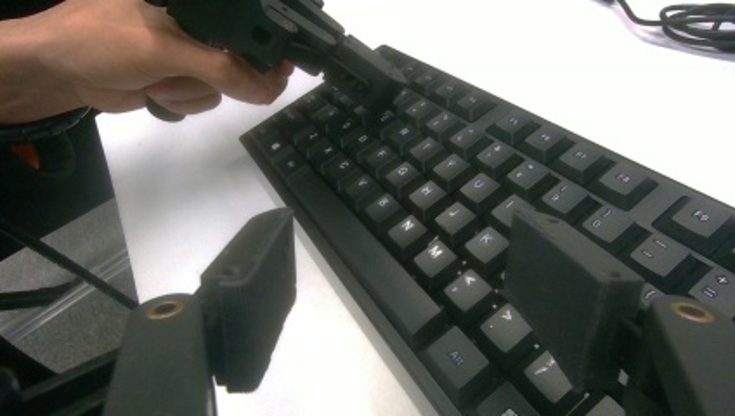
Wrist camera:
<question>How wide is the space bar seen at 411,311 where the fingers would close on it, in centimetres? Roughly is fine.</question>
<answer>2 cm</answer>
